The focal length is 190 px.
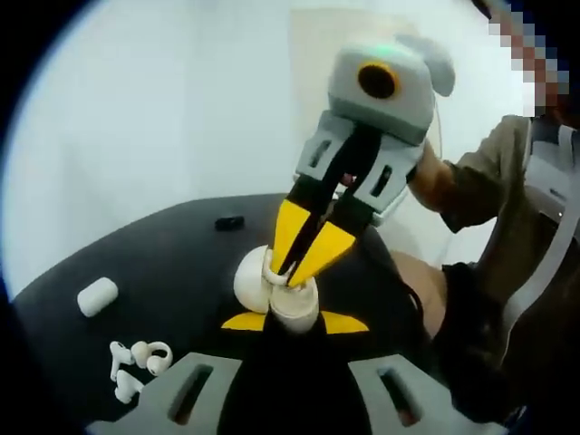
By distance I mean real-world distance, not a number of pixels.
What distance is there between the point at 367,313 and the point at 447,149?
80.0cm

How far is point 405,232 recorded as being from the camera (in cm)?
70.9

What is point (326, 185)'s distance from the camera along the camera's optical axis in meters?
0.13

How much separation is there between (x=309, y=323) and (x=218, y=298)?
9.4 centimetres

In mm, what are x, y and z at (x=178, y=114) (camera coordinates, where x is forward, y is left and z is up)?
(639, 544, 490)

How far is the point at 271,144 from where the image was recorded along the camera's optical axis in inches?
27.00

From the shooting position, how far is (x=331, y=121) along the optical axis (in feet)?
0.43

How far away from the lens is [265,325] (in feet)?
0.28

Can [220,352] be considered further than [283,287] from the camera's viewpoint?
No

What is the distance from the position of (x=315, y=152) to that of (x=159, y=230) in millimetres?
404

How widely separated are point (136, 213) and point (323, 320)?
0.71 meters

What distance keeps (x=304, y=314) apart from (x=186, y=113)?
0.96 meters

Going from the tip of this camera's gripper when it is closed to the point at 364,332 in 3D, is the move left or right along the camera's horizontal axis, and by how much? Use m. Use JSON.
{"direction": "right", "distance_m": 0.033}

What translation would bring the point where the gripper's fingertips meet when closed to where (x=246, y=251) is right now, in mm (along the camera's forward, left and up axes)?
(114, 63, 14)

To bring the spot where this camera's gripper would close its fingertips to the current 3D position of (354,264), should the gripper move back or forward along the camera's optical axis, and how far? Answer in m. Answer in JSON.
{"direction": "forward", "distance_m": 0.071}

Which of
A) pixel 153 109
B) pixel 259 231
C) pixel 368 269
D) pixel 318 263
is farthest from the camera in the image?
pixel 153 109

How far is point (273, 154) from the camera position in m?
0.70

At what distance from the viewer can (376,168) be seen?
114 mm

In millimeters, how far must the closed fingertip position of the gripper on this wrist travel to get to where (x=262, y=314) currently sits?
33

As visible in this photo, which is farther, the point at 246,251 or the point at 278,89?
the point at 278,89

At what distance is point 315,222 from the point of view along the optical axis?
12.7 centimetres

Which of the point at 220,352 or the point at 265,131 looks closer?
the point at 220,352

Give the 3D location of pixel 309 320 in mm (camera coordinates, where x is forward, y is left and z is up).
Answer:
(93, -6, -52)

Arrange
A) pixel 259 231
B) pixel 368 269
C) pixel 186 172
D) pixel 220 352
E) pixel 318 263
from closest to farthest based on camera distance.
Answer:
pixel 220 352 < pixel 318 263 < pixel 368 269 < pixel 259 231 < pixel 186 172

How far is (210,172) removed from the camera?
29.74 inches

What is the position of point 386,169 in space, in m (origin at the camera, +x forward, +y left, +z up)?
(0.115, -0.059, 0.035)

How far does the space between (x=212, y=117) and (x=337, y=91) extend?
2.562 feet
